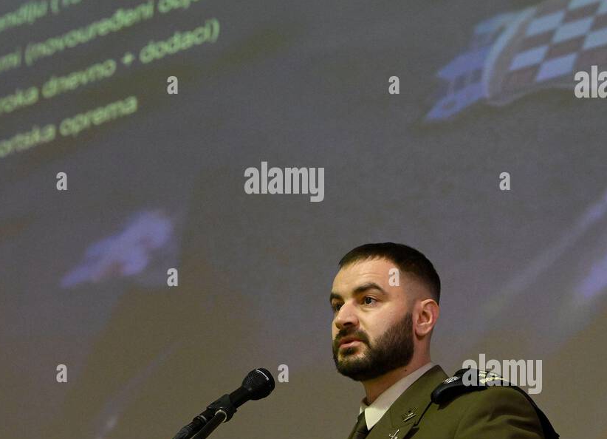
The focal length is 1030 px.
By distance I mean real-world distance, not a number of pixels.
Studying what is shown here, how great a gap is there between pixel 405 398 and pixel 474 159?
104cm

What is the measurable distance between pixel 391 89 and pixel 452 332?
82cm

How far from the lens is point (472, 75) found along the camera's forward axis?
3222 millimetres

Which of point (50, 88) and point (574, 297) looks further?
point (50, 88)

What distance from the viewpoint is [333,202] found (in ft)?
10.7

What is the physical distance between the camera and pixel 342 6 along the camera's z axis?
11.3ft

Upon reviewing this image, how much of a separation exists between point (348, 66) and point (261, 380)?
149cm

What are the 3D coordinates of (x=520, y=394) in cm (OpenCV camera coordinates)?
(42, 34, 204)

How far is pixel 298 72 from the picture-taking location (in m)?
3.42

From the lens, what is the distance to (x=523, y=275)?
3.00 m

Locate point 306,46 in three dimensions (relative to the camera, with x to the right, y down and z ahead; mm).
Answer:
(8, -576, 3444)

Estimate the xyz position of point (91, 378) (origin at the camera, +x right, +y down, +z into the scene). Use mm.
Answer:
(-686, 512, 3333)

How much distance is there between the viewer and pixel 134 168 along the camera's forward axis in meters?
3.49

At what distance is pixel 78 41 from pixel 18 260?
0.81 metres

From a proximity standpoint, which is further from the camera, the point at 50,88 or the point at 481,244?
the point at 50,88

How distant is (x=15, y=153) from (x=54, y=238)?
377 mm

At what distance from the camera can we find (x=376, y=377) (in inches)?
95.1

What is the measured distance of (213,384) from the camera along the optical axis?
3.20 meters

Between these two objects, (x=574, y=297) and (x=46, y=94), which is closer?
(x=574, y=297)

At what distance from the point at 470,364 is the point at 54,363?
136 cm

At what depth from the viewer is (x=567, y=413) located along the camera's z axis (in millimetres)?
2883
